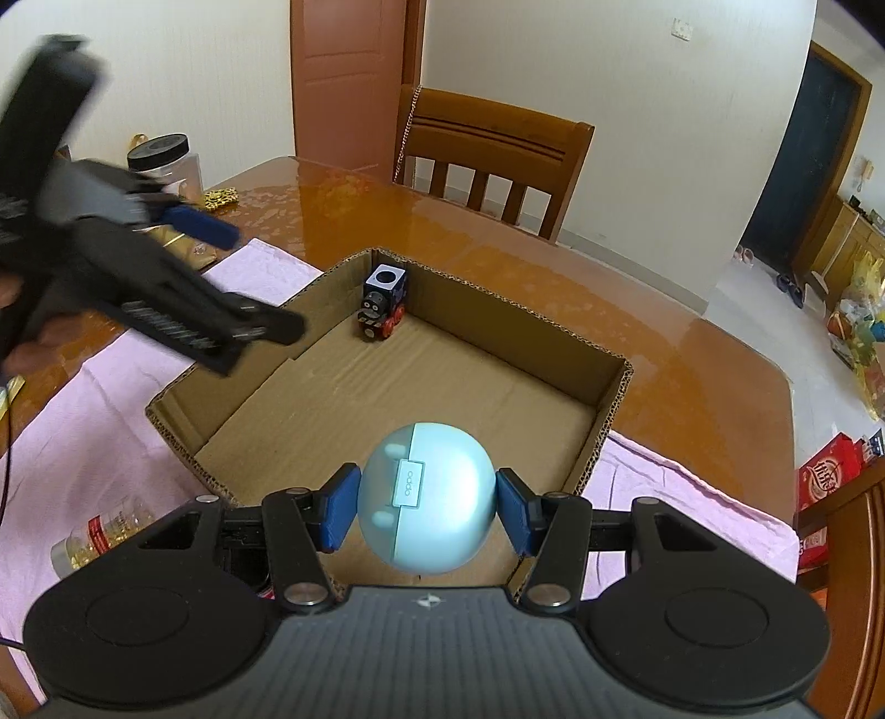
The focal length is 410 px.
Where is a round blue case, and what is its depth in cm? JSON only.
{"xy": [425, 498], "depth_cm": 12.3}
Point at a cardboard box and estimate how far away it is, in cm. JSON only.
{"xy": [610, 397], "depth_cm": 28.1}
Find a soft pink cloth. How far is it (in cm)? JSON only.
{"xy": [104, 397], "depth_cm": 30.8}
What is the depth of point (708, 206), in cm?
142.4
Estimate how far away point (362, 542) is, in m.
0.249
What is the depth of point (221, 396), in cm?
28.2
